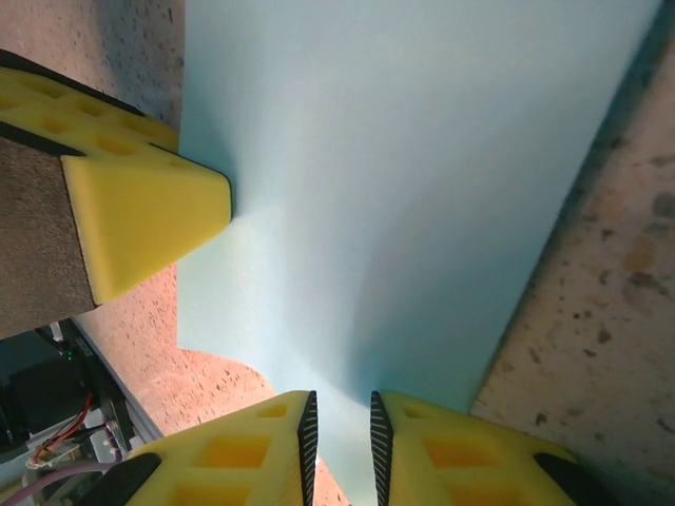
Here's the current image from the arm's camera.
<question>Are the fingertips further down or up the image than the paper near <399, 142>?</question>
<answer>down</answer>
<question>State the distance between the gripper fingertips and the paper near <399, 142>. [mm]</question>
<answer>59</answer>
